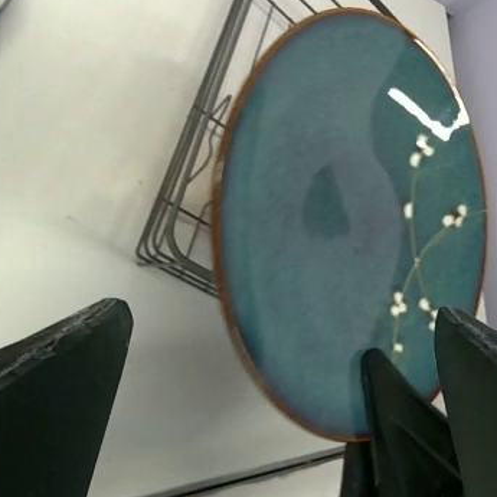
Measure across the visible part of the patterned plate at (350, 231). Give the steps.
Real span ≈ 20.7 cm
Edges: (349, 9), (349, 440)
Span in pixels = 440 - 9 = 431 px
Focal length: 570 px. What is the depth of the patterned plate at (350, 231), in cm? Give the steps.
Depth = focal length · real span / span in pixels = 570 · 20.7 / 431 = 27.4 cm
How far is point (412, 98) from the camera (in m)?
0.312
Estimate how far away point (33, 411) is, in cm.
10.0
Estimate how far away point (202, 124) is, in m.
0.591
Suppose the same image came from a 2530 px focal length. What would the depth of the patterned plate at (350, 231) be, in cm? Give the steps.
Depth = focal length · real span / span in pixels = 2530 · 20.7 / 431 = 121.5 cm
